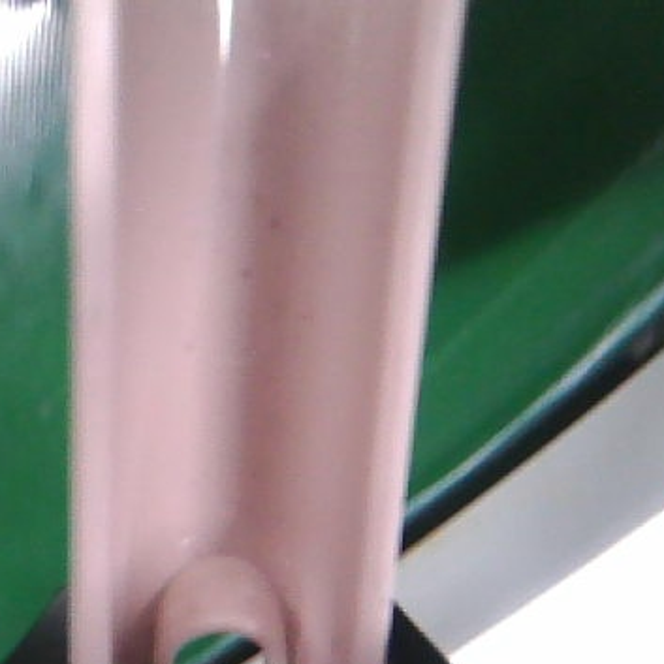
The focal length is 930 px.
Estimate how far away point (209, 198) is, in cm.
9.9
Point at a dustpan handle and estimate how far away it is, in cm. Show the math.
Location: (260, 140)
Edges: (74, 451), (407, 451)
Apparent span = 407 − 74 = 333 px
Real span ≈ 3.5 cm
Distance from the camera = focal length × real span ÷ apparent span = 930 × 3.5 ÷ 333 = 9.8 cm
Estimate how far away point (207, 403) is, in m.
0.103
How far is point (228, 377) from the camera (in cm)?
10.3
